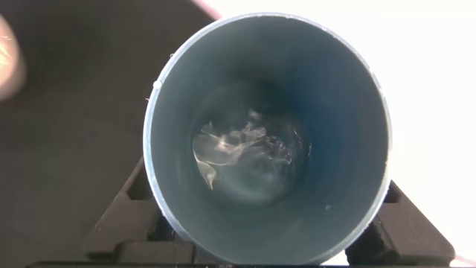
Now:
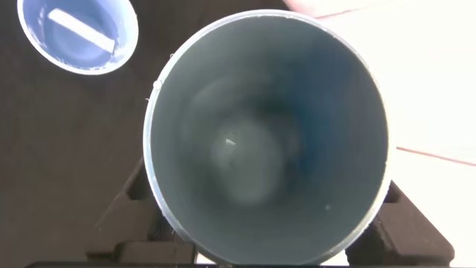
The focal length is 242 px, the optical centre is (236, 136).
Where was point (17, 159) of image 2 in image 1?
out of view
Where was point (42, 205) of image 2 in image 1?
out of view
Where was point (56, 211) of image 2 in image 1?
out of view
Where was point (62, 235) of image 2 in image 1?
out of view
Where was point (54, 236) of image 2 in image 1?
out of view
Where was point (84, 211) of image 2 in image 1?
out of view
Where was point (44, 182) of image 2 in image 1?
out of view
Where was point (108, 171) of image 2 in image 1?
out of view
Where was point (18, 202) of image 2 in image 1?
out of view
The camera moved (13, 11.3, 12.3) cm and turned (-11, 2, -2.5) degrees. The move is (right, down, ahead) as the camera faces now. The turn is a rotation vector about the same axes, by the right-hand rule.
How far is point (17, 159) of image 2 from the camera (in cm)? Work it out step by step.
In image 1: out of view, so can't triangulate
Depth: about 26.1 cm
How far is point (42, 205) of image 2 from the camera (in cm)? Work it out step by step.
In image 1: out of view, so can't triangulate
Depth: about 28.2 cm
